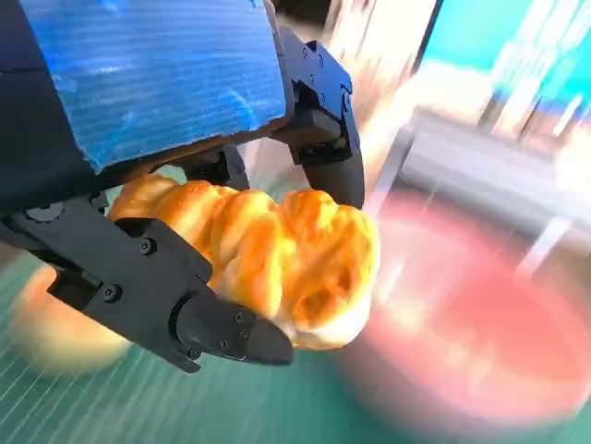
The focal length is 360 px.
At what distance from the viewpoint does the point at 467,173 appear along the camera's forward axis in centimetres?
94.5

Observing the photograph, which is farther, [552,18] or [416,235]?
[552,18]

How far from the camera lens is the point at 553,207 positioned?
0.89 meters

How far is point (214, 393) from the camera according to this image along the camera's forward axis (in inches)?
9.72

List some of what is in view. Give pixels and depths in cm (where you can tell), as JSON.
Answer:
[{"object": "bread", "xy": [269, 253]}, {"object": "bowl", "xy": [480, 341], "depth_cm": 29.3}]

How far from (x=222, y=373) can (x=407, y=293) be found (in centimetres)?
18.0

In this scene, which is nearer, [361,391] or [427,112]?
[361,391]

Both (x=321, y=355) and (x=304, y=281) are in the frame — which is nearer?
(x=304, y=281)

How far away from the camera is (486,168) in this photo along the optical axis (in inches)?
36.43

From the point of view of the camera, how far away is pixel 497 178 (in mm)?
920

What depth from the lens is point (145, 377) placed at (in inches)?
9.48

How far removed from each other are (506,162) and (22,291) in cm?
104.6

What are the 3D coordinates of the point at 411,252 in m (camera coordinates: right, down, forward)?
(0.112, 0.027, 0.347)

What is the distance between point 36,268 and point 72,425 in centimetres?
13.7

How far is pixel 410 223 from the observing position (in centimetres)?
35.2

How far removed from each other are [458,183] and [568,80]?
41.3cm

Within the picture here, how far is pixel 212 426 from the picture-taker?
0.749 ft

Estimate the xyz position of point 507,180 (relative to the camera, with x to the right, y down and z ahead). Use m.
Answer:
(0.542, -0.111, 0.914)
